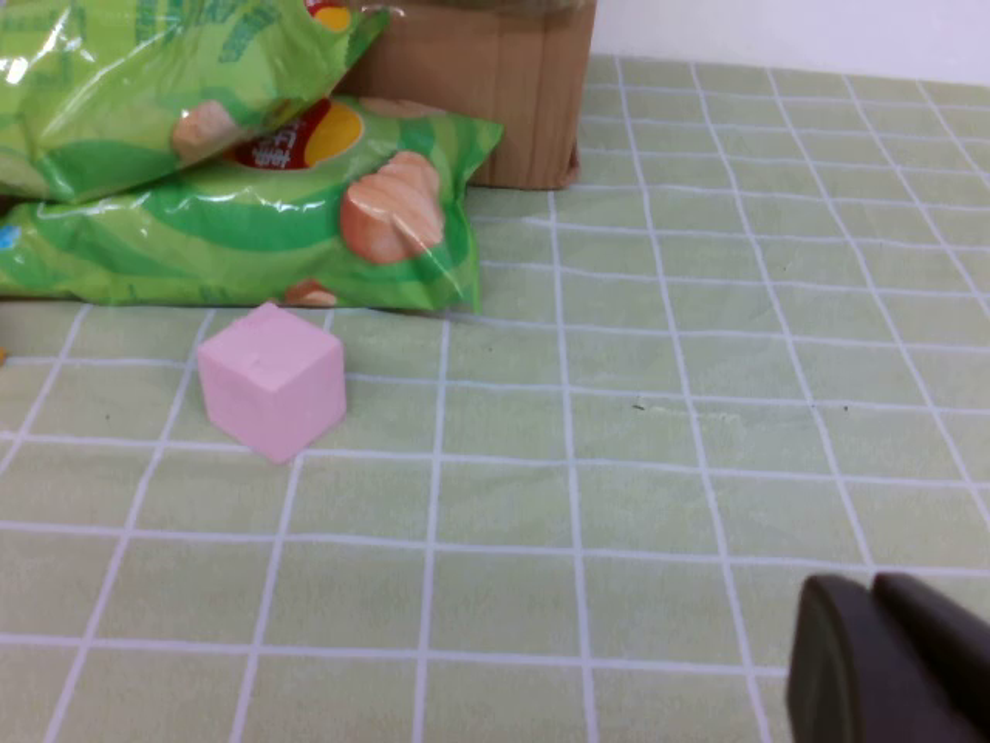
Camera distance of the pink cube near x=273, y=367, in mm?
309 mm.

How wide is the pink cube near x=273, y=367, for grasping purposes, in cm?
5.4 cm.

